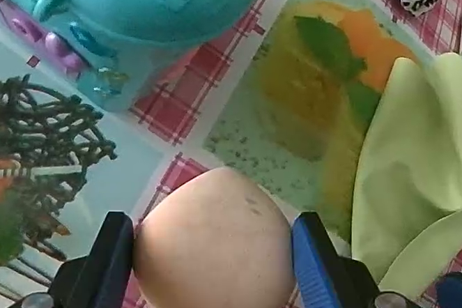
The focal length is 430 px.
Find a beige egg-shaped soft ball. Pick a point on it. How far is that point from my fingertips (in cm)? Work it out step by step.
Where the fingertips would meet: pixel (207, 226), depth ~ 13.1 cm
Beige egg-shaped soft ball: pixel (212, 250), depth ~ 11.0 cm
Forward = object depth - fingertip depth = 11.0 - 13.1 = -2.1 cm
Right of the fingertips ~ 0.1 cm
Down from the fingertips ~ 0.1 cm
Straight-line distance = sqrt(forward**2 + right**2 + down**2) = sqrt((-2.1)**2 + 0.1**2 + 0.1**2) = 2.1 cm
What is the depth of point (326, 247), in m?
0.100
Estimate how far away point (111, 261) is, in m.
0.094
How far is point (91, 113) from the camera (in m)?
0.146
